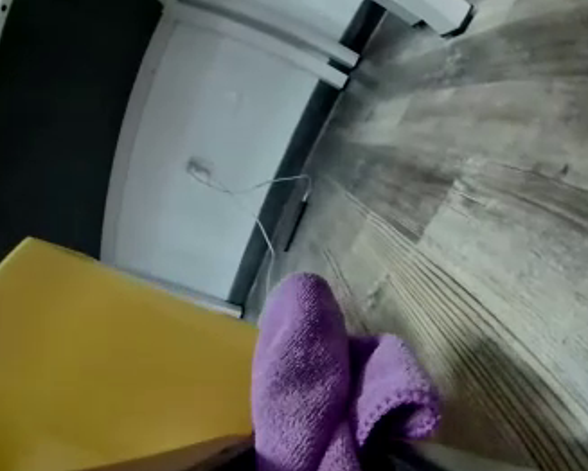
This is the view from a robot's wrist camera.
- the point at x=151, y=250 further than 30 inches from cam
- yes
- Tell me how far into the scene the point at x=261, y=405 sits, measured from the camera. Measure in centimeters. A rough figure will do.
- 8 centimeters
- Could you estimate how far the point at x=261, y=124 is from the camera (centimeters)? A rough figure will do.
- 108 centimeters
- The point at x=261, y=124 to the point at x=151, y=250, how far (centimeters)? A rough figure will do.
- 72 centimeters
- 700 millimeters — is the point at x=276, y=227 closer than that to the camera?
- no
